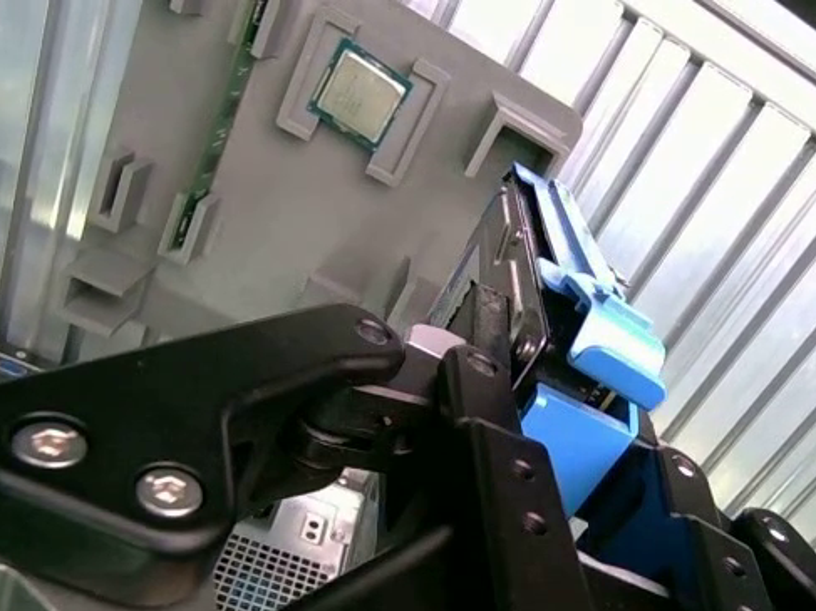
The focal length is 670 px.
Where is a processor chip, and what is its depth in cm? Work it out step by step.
Pixel: (357, 99)
Endpoints: (325, 75), (395, 115)
Size in the image = √((395 - 325)² + (115 - 75)²) = 81 px
Actual size ≈ 3.6 cm
Distance = focal length · actual size / size in the image = 670 · 3.6 / 81 = 29.8 cm
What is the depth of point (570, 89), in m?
0.33
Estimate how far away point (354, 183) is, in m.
0.34
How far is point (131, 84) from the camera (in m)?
0.32
